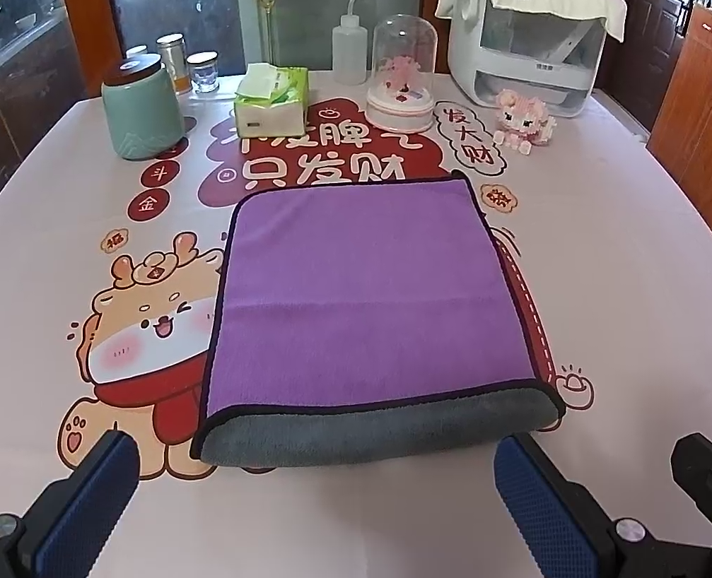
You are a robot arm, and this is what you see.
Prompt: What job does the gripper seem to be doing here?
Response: Folding or unfolding a cloth

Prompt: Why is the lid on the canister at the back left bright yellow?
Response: It isn't yellow; the lid is dark brown.

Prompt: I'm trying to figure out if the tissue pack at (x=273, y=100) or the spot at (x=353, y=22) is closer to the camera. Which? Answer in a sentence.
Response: It looks like the tissue pack at (x=273, y=100) is nearer.

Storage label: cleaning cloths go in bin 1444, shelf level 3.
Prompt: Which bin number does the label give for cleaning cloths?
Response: The label says cleaning cloths go in bin 1444.

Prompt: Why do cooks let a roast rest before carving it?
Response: So it keeps more of its juices

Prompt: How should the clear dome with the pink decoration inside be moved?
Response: Hold it by its base and keep it upright so the dome doesn't tip or come off.

